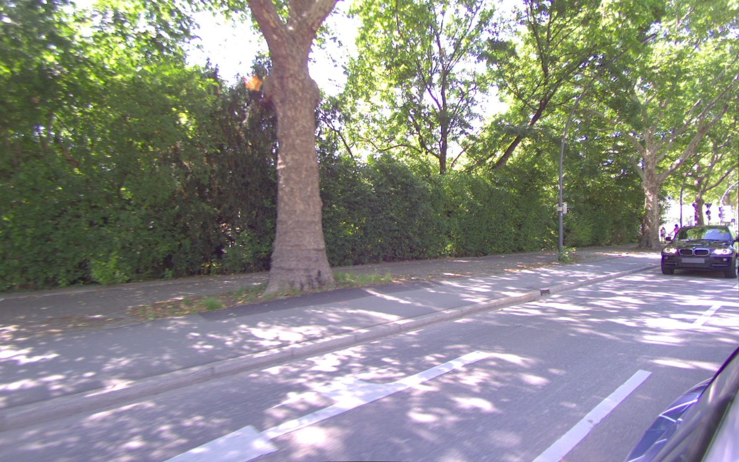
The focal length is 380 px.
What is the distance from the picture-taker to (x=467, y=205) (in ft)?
55.8

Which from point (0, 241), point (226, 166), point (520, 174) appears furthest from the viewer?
point (520, 174)

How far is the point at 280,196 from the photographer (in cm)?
779

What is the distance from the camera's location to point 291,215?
7.64 meters

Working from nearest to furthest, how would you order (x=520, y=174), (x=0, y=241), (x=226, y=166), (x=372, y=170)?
(x=0, y=241), (x=226, y=166), (x=372, y=170), (x=520, y=174)

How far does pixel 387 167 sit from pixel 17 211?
34.6 feet

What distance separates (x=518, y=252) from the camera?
67.8 ft

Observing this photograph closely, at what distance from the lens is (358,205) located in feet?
41.8

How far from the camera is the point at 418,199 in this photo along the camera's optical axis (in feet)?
47.6

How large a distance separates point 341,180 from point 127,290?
6742 millimetres

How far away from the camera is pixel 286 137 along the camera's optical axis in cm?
782

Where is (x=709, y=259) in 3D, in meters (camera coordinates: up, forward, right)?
(-1.00, 12.17, 10.98)

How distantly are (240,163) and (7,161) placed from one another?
4670mm

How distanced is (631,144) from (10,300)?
3567cm

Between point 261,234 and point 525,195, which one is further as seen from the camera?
point 525,195

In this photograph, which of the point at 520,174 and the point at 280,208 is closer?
the point at 280,208

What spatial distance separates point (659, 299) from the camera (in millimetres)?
8294

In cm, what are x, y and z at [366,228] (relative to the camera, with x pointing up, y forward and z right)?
(-7, 1340, 5)

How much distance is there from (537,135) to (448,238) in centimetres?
591

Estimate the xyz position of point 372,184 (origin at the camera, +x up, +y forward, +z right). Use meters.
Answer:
(1.46, 13.76, 0.29)

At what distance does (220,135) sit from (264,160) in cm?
134

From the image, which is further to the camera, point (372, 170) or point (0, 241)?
point (372, 170)

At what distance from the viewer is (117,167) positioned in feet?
27.6
